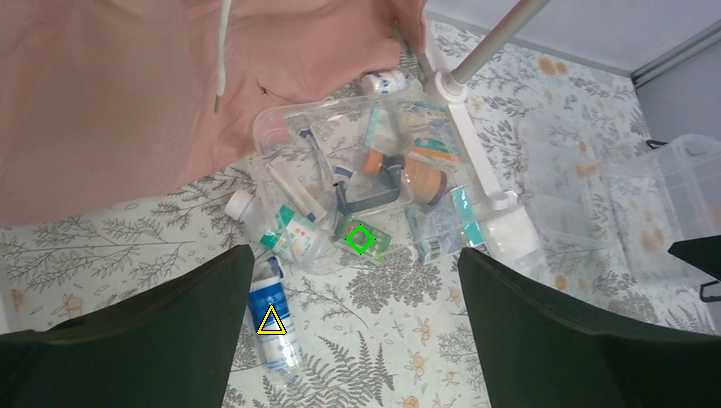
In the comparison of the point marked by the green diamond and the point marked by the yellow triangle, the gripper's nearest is the point marked by the yellow triangle.
